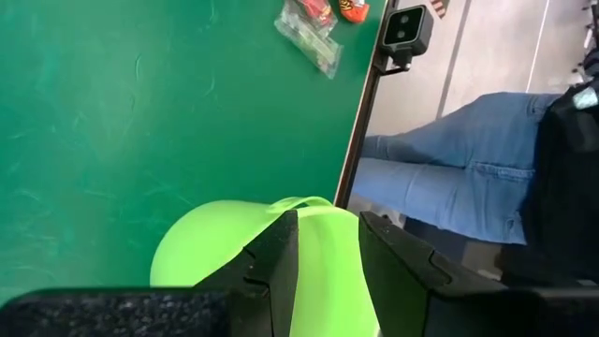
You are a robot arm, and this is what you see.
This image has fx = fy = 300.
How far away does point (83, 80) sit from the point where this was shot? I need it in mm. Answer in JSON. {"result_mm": 185}
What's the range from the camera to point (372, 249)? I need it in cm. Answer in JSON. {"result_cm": 8.9}
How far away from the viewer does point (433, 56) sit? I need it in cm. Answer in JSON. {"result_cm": 200.1}
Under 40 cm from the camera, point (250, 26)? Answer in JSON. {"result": true}
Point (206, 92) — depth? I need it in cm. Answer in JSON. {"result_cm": 23.5}
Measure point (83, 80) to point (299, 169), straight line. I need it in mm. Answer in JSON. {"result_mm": 186}
